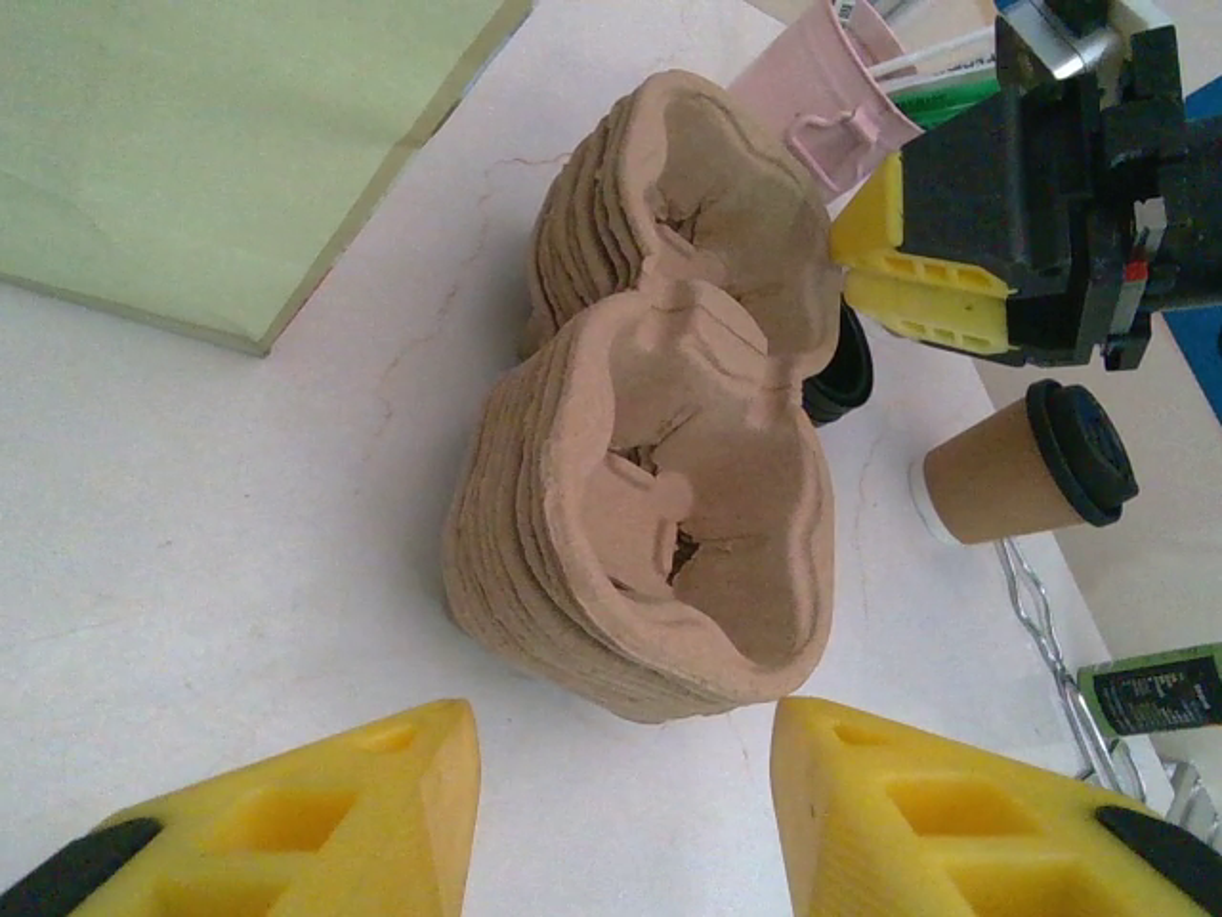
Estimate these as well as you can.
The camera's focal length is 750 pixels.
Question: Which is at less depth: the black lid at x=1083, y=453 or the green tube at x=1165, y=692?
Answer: The nearer one is the black lid.

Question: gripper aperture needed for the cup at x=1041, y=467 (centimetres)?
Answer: My estimate is 7.1 cm.

